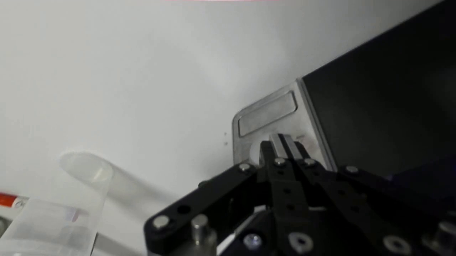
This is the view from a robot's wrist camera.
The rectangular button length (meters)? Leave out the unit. 0.061
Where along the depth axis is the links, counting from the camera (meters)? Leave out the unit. 0.103
